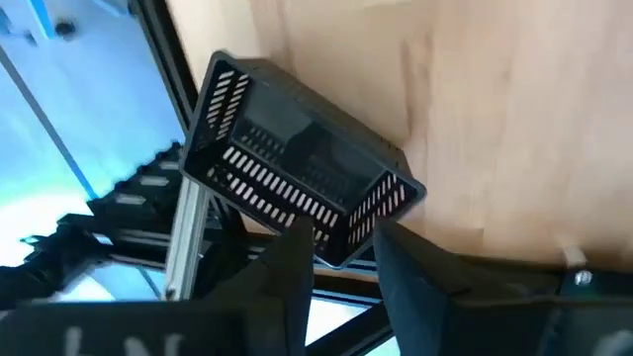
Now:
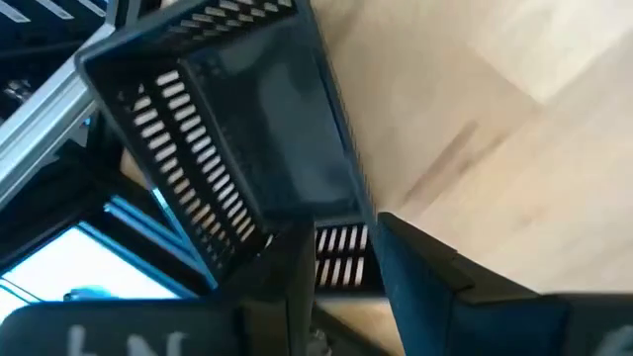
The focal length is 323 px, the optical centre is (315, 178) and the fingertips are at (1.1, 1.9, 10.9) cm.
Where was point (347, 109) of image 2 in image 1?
[327, 97]
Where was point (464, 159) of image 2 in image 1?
[421, 70]
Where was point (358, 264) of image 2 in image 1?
[400, 190]
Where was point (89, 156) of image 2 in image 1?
[227, 233]
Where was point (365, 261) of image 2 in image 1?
[403, 185]
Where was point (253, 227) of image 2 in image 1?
[336, 216]
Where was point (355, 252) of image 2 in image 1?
[393, 187]
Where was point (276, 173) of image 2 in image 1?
[330, 169]
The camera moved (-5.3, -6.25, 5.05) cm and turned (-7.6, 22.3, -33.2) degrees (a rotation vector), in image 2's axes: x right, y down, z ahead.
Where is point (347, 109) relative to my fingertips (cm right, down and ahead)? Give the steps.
In image 1: (327, 97)
Lens distortion: small
Corrected for the turn = (327, 97) rotated by (7.6, -22.3, 33.2) degrees = (262, 32)
Disparity in x = 262 - 347 = -85 px
Pixels from centre = 262 - 315 = -53 px
Depth = (focal length · move right - pixels from centre · move ahead) / disparity = (323 · (-5.3) - (-53) · 5.05) / (-85) = (-1711.9 - (-267.65)) / (-85) = -1444.25 / (-85) = 17.0 cm
Right of the camera = (x - centre x) · depth / focal length = (347 - 315) · 17.0 / 323 = 1.7 cm
Down from the camera = (y - centre y) · depth / focal length = (109 - 178) · 17.0 / 323 = -3.6 cm
From the fingertips = (right, down, depth) - fingertips = (1.7, -3.6, 17.0) - (1.1, 1.9, 10.9) = (0.6, -5.5, 6.1) cm
Between the fingers? no
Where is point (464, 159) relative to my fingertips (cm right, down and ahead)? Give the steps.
In image 1: (421, 70)
Lens distortion: small
Corrected for the turn = (421, 70) rotated by (7.6, -22.3, 33.2) degrees = (351, 72)
Disparity in x = 351 - 464 = -113 px
Pixels from centre = 351 - 315 = 36 px
Depth = (focal length · move right - pixels from centre · move ahead) / disparity = (323 · (-5.3) - 36 · 5.05) / (-113) = (-1711.9 - 181.8) / (-113) = -1893.7 / (-113) = 16.8 cm
Right of the camera = (x - centre x) · depth / focal length = (464 - 315) · 16.8 / 323 = 7.7 cm
Down from the camera = (y - centre y) · depth / focal length = (159 - 178) · 16.8 / 323 = -1.0 cm
From the fingertips = (right, down, depth) - fingertips = (7.7, -1.0, 16.8) - (1.1, 1.9, 10.9) = (6.6, -2.9, 5.9) cm
Between the fingers? no
